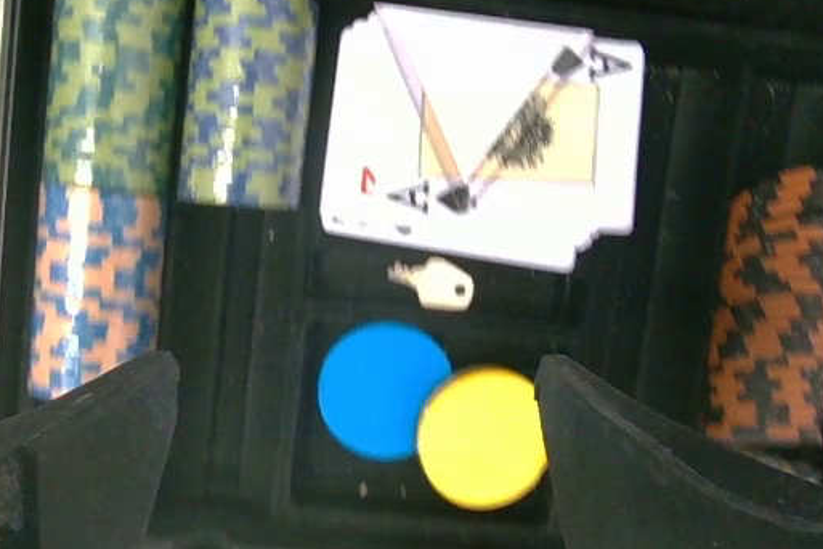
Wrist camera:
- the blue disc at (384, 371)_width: 0.039 metres.
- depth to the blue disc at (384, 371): 0.252 metres.
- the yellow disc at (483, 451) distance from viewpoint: 0.248 metres.
